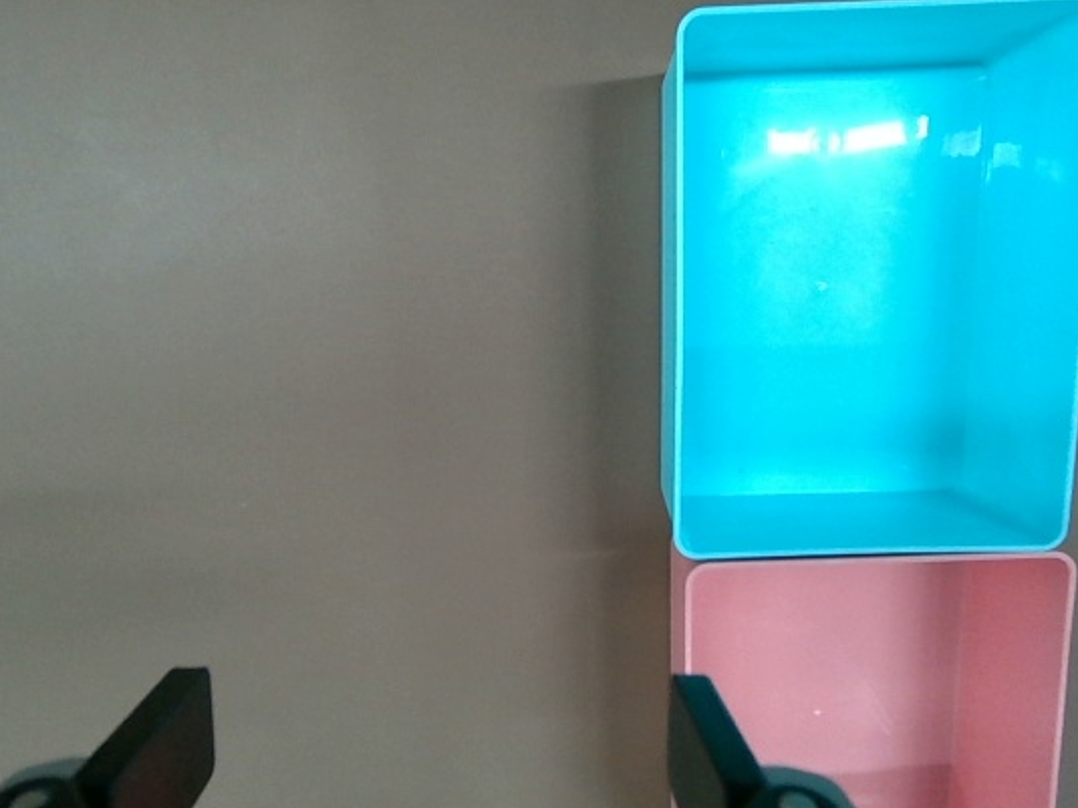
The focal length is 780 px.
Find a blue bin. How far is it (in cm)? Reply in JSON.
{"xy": [885, 162], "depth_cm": 53.5}
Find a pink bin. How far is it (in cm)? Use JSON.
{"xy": [903, 680], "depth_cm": 59.5}
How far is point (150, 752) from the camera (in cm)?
12.3
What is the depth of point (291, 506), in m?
0.585
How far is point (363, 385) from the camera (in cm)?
56.8
